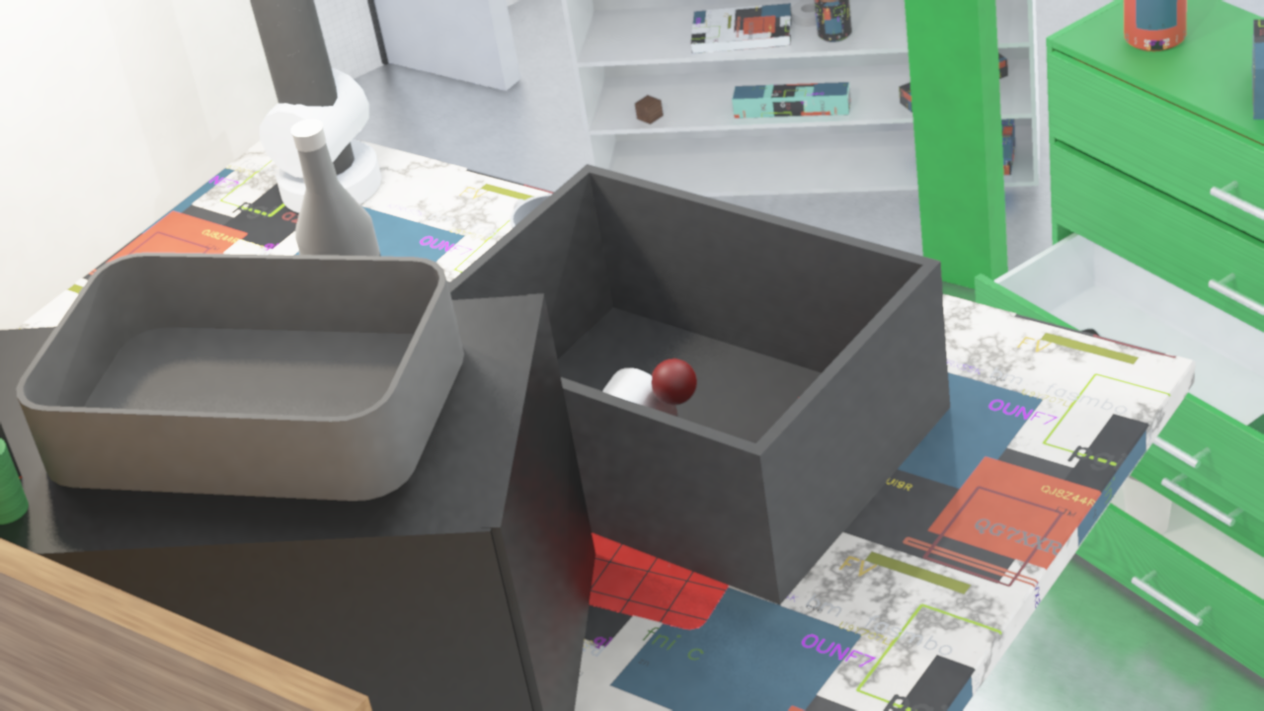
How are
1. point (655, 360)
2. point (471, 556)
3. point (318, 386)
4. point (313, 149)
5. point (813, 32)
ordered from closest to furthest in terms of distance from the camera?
point (471, 556)
point (318, 386)
point (313, 149)
point (655, 360)
point (813, 32)

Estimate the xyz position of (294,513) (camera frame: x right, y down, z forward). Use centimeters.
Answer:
(-25.1, 11.8, 168.0)

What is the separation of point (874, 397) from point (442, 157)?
2.531 m

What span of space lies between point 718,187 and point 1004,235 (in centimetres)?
61.6

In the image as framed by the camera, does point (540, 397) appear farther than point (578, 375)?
No

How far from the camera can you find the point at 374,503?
66.04 inches

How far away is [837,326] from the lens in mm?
2141

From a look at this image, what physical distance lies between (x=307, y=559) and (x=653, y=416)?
1.205ft

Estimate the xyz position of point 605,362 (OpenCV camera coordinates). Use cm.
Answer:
(-2.6, 0.7, 225.4)

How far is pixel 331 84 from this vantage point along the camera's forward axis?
8.196 ft

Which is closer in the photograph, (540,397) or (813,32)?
(540,397)

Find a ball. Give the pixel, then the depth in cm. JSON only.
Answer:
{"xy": [673, 382], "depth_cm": 206.3}

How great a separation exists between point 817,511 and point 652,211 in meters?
0.395

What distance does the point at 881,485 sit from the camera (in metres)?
2.052

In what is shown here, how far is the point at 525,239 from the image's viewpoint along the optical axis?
7.120ft

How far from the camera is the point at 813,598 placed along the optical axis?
1952 millimetres

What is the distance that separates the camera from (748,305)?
86.64 inches

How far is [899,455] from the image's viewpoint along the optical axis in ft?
6.778
